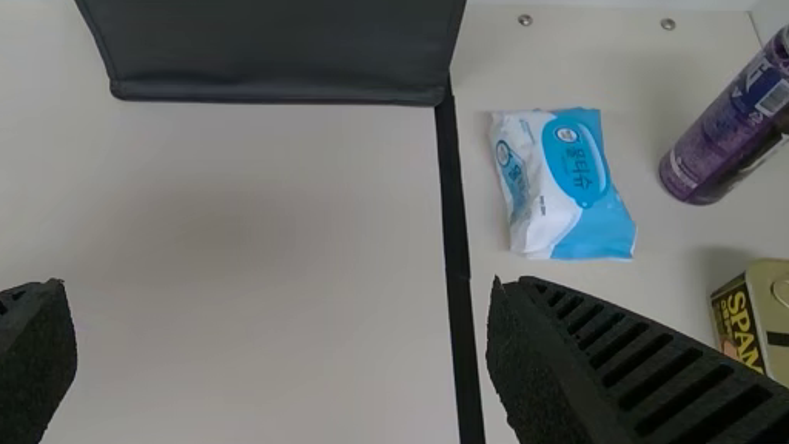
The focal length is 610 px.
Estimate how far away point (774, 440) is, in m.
0.071
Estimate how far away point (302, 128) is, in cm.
52.5
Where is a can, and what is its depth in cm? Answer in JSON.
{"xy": [766, 104], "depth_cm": 39.8}
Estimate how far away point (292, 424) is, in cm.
42.0
